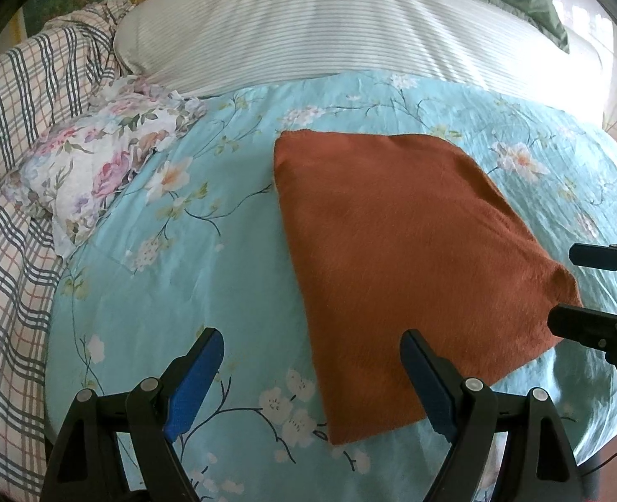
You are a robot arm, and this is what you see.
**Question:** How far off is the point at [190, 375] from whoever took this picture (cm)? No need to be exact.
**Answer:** 8 cm, roughly.

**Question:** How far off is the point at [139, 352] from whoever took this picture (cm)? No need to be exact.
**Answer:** 20 cm, roughly.

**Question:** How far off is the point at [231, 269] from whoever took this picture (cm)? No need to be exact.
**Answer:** 25 cm, roughly.

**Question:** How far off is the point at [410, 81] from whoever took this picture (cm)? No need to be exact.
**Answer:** 43 cm, roughly.

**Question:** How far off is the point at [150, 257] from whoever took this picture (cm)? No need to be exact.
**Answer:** 27 cm, roughly.

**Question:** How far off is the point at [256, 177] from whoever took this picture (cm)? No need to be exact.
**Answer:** 33 cm, roughly.

